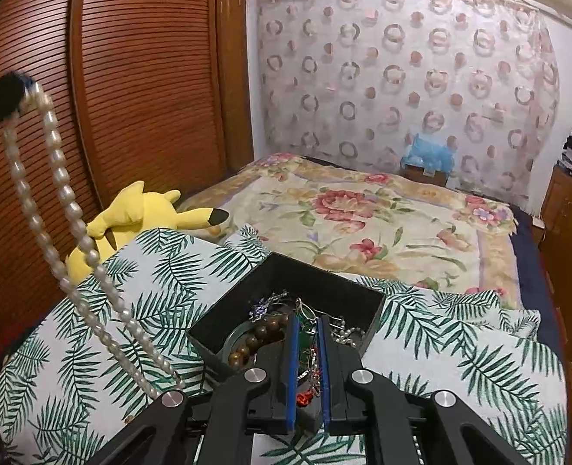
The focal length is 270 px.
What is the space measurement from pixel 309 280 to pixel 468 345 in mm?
188

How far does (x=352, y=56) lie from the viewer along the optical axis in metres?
1.59

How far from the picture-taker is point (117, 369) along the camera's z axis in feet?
0.74

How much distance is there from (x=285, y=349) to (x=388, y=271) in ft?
2.29

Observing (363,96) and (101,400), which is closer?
(101,400)

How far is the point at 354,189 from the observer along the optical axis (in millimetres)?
1199

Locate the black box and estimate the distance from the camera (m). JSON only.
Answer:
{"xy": [223, 334], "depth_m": 0.241}

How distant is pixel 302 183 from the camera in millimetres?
1284

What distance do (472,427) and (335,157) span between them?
218.2 cm

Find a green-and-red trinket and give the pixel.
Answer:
(304, 398)

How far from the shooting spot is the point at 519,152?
4.086 ft

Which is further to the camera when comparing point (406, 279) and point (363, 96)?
point (363, 96)

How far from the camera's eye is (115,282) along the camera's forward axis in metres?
0.35

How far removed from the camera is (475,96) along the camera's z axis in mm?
1294

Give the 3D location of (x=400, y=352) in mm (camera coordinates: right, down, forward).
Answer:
(111, 117, 225)

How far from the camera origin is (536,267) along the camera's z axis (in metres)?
0.66

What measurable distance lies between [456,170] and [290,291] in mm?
1867

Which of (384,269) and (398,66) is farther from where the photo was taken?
(398,66)

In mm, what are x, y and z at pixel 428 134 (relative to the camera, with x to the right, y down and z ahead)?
(1001, -731, 1631)
